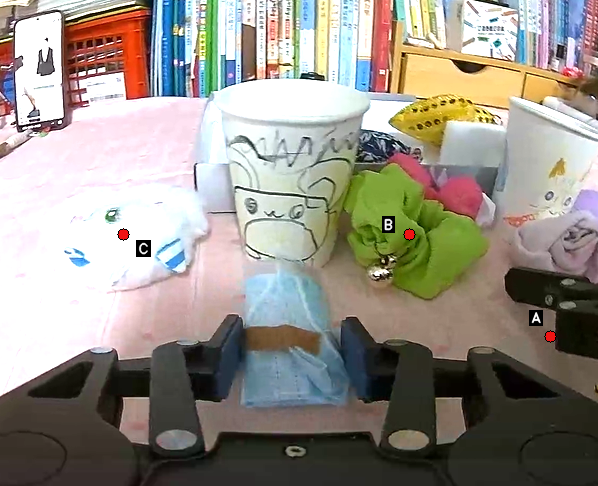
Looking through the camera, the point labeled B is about 18 cm away.
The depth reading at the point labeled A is 17 cm.
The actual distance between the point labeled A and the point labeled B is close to 10 cm.
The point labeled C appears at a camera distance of 18 cm.
